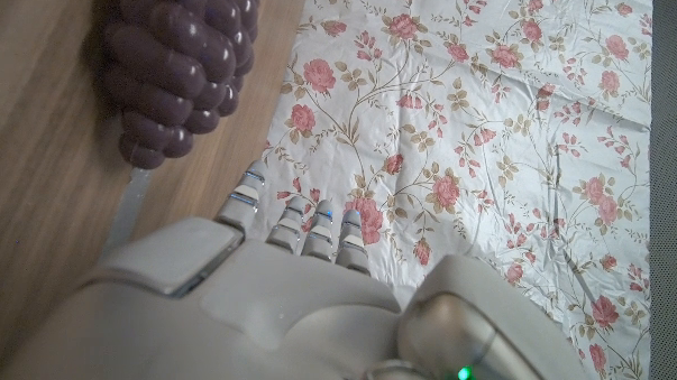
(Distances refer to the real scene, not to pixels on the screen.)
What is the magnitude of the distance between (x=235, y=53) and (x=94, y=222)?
114mm

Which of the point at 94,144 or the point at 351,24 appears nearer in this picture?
the point at 94,144

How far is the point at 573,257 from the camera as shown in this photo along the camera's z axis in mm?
508

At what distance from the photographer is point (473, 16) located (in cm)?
57.0

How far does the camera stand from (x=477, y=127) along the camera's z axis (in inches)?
21.08

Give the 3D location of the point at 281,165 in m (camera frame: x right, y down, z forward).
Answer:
(-0.105, -0.041, 0.460)

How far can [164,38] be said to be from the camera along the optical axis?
112 millimetres

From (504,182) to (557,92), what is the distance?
0.238 meters

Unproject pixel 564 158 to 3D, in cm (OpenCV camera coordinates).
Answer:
(50.4, -6.4, 55.3)

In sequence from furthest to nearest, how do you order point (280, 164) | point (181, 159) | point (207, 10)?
point (280, 164), point (181, 159), point (207, 10)

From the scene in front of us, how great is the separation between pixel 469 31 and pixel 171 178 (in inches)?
25.27

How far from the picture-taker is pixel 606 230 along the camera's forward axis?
53.3 cm

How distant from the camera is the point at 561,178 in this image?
54.2cm

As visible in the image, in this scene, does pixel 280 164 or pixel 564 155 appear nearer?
pixel 280 164

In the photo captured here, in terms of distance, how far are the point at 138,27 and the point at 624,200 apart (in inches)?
33.68

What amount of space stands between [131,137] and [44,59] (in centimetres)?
3.6

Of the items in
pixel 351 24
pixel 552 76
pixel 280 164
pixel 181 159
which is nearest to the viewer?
pixel 181 159

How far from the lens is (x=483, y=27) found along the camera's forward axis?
569 millimetres

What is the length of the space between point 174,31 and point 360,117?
41.0 centimetres

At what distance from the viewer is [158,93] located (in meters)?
0.120

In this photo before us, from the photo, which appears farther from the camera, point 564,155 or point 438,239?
point 564,155

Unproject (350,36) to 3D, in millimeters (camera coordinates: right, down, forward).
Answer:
(25, -289, 517)

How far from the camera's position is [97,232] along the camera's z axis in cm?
13.9
